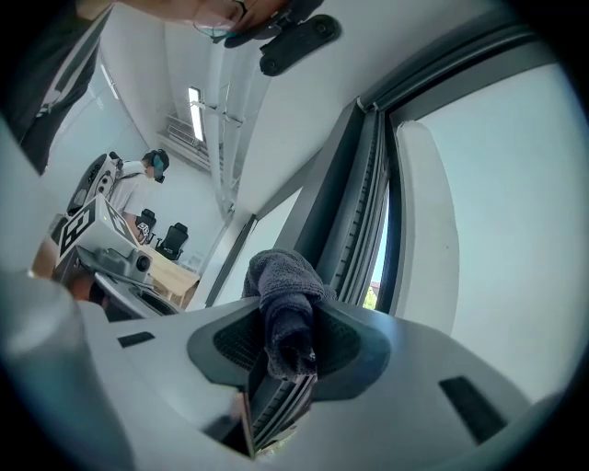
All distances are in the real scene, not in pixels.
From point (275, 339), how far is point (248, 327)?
18 mm

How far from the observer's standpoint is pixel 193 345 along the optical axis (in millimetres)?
37

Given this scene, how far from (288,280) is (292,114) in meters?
0.581

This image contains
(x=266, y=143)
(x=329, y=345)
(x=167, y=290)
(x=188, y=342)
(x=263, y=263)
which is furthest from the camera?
(x=167, y=290)

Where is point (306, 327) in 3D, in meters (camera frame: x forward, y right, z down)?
(0.071, 0.009, 0.057)

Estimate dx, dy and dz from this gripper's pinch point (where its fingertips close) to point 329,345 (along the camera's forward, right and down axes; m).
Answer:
(-0.037, 0.030, 0.017)

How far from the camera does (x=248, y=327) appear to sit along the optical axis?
0.228 ft

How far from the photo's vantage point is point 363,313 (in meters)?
0.065

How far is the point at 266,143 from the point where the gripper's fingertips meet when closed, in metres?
0.716

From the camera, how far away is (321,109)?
1.215 ft

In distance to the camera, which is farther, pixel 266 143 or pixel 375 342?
pixel 266 143

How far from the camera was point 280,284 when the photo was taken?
8.2cm

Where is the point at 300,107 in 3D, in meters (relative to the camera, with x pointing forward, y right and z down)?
(0.392, 0.031, -0.432)

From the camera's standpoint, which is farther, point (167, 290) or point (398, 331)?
point (167, 290)

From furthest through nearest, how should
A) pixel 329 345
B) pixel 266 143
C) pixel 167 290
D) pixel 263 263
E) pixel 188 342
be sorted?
1. pixel 167 290
2. pixel 266 143
3. pixel 263 263
4. pixel 329 345
5. pixel 188 342

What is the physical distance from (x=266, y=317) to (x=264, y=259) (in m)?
0.041

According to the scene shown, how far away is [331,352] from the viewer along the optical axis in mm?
67

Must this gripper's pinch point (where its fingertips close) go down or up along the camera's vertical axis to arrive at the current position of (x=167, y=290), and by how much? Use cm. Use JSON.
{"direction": "down", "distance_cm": 44.7}

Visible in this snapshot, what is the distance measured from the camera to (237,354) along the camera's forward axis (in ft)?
0.199

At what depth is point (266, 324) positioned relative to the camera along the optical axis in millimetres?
77

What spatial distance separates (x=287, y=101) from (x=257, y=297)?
58.5 cm

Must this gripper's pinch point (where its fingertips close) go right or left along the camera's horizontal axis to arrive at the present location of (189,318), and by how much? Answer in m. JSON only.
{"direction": "left", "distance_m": 0.044}

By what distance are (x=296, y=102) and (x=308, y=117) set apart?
0.222ft

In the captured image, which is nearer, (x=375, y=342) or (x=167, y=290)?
(x=375, y=342)

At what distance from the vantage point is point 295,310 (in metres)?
0.075

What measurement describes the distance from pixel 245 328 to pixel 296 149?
678mm

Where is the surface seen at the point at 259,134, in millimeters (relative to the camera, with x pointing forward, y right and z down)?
(584, -157, -462)
